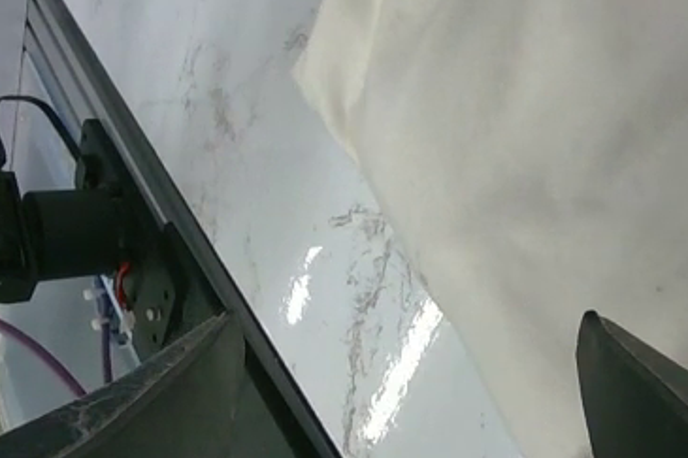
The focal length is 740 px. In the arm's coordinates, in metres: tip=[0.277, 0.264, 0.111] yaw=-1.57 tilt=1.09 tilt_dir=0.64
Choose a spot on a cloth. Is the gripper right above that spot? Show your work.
Cloth: pixel (673, 95)
Spot straight below the gripper: (637, 292)
Gap right in the picture ≈ 0.011 m
Gap up in the picture ≈ 0.053 m
Picture right, in the arm's axes = (cos(yaw), sin(yaw)) = (cos(-1.57), sin(-1.57)) = (0.001, -1.000)
Picture up, in the arm's axes = (-sin(yaw), cos(yaw)) = (1.000, 0.001)
Move = gap right × picture right + gap up × picture up = 0.011 × (0.001, -1.000) + 0.053 × (1.000, 0.001) = (0.053, -0.011) m
Goal = tip + move = (0.277, 0.264) + (0.053, -0.011) = (0.330, 0.253) m
Length of the move = √(0.053² + (-0.011)²) = 0.054 m
Lined up (within 0.02 m)? 0.054 ≥ 0.02, so no
